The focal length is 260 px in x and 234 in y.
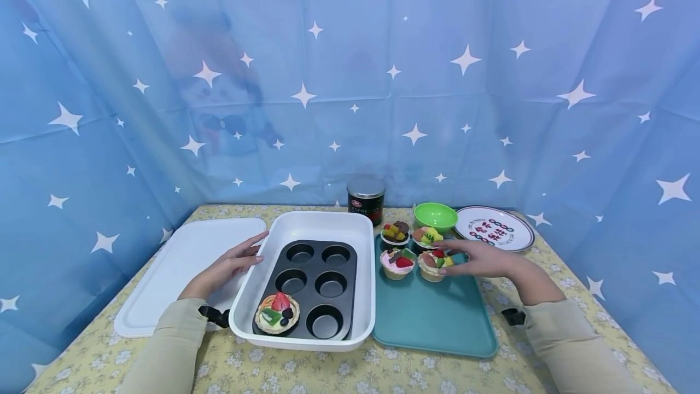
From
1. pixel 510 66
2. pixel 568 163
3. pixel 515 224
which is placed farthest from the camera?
pixel 515 224

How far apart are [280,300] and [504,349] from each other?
396 mm

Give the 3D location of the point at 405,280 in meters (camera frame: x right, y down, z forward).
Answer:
(0.139, 0.204, 0.568)

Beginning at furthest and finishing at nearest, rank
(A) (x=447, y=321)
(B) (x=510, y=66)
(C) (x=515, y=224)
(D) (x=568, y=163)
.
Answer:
(C) (x=515, y=224), (D) (x=568, y=163), (B) (x=510, y=66), (A) (x=447, y=321)

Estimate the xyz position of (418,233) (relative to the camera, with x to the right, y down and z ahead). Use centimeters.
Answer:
(18.0, 9.6, 61.4)

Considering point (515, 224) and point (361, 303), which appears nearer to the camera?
point (361, 303)

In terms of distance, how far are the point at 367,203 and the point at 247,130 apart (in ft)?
1.305

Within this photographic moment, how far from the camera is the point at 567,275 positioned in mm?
572

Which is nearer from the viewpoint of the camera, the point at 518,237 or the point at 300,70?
the point at 300,70

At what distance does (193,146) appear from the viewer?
0.693 meters

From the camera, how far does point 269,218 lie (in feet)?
2.494

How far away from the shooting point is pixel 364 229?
62.7cm

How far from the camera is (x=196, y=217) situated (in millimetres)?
782

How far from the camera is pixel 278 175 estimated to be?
2.540 feet

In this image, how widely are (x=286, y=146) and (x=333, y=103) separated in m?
0.189

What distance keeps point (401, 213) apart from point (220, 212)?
1.826 ft

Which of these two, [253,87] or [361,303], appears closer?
[361,303]

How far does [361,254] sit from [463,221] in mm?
331

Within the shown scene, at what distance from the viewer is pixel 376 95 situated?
63.6 centimetres

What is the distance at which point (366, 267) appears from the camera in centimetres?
58.8

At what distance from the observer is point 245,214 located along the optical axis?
2.593 ft

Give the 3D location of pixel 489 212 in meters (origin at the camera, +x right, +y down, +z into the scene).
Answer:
(0.429, 0.052, 0.756)

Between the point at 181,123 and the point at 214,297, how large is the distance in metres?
0.485
